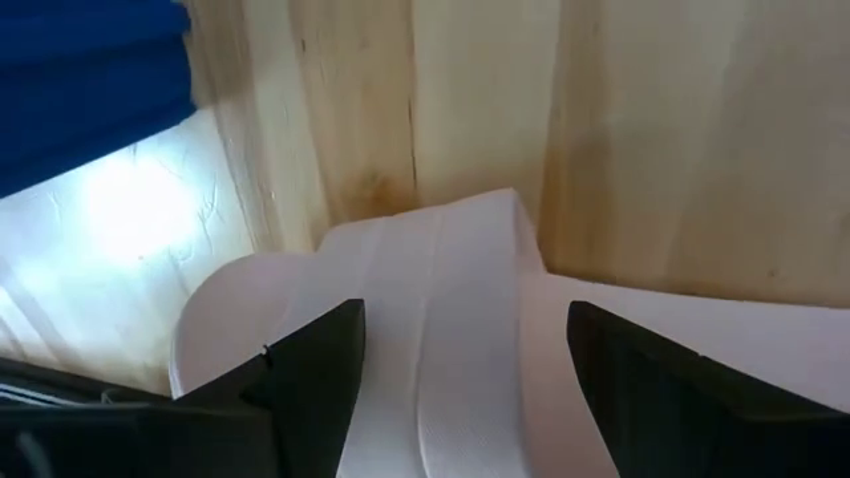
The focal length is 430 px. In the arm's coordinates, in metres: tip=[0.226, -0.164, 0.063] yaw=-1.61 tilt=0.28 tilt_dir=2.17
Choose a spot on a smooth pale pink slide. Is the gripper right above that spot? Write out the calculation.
Smooth pale pink slide: pixel (452, 331)
Where the gripper would land: (468, 317)
Gap right in the picture ≈ -0.003 m
Gap up in the picture ≈ -0.003 m
Picture right, in the arm's axes = (cos(yaw), sin(yaw)) = (cos(-1.61), sin(-1.61)) = (-0.039, -0.999)
Picture up, in the arm's axes = (-sin(yaw), cos(yaw)) = (0.999, -0.039)
Move = gap right * picture right + gap up * picture up = -0.003 * (-0.039, -0.999) + (-0.003) * (0.999, -0.039) = (-0.003, 0.003) m
Goal = tip + move = (0.226, -0.164) + (-0.003, 0.003) = (0.223, -0.161) m
Length of the move = sqrt((-0.003)^2 + 0.003^2) = 0.004 m
Lined up (within 0.02 m)? 0.004 < 0.02, so yes
